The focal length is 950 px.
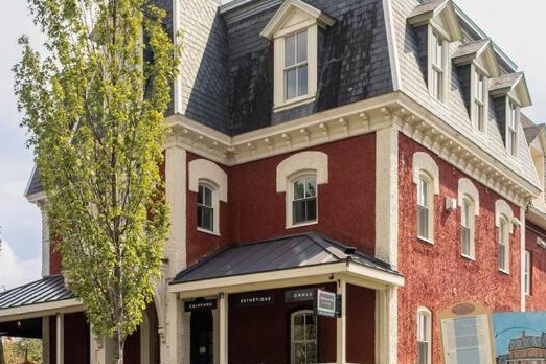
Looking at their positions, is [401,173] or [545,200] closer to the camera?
[401,173]

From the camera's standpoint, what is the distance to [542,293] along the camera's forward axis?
3221 cm

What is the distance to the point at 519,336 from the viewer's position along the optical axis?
19.8m

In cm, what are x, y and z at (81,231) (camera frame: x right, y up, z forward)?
(-340, -88, 1677)

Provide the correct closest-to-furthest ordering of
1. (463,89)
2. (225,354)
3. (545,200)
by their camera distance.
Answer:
(225,354)
(463,89)
(545,200)

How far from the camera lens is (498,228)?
90.7 feet

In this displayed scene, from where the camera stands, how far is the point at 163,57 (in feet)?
56.4

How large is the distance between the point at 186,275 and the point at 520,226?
11773mm

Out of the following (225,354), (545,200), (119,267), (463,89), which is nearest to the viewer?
(119,267)

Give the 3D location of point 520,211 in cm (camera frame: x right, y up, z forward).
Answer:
(752, -90, 2946)

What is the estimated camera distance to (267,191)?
23.9 m

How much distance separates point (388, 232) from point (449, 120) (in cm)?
420

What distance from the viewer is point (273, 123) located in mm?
23528

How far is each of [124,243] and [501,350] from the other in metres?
8.34

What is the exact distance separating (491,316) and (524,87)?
11562mm

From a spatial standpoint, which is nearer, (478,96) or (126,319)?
(126,319)

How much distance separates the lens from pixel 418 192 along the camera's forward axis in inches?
915

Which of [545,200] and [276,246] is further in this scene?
[545,200]

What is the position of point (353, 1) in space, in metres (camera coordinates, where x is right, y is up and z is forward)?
(1.98, 4.48, 23.69)

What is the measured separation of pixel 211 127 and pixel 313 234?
384 cm

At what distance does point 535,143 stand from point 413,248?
11828 millimetres

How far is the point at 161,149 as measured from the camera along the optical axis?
1729 cm

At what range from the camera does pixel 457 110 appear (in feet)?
82.8
